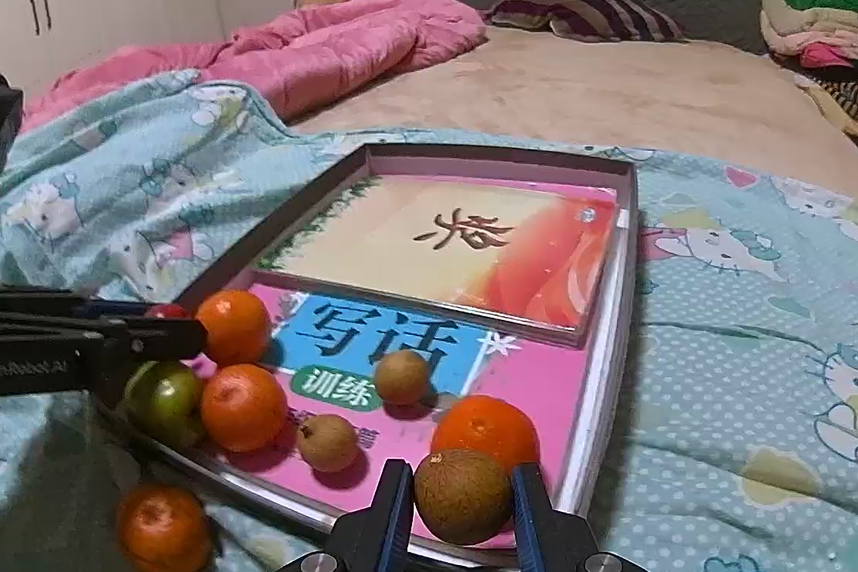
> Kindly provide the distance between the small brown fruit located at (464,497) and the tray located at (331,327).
16.1 cm
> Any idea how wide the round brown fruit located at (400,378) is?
2.3 cm
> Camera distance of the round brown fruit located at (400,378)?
19.2 cm
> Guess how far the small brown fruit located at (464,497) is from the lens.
10.7 cm
